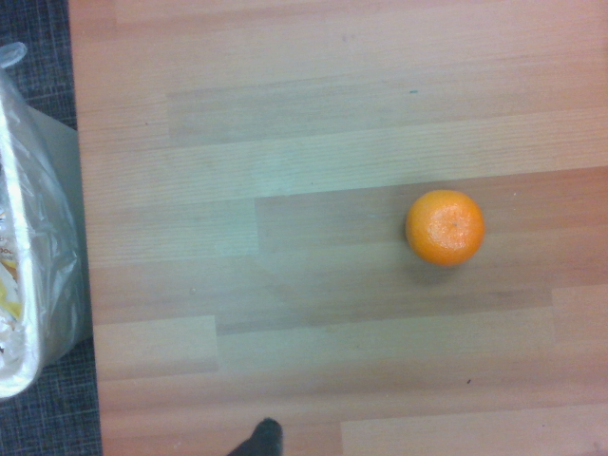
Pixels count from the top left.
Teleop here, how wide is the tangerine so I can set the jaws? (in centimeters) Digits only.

5.1

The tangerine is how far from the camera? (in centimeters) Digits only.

37.5

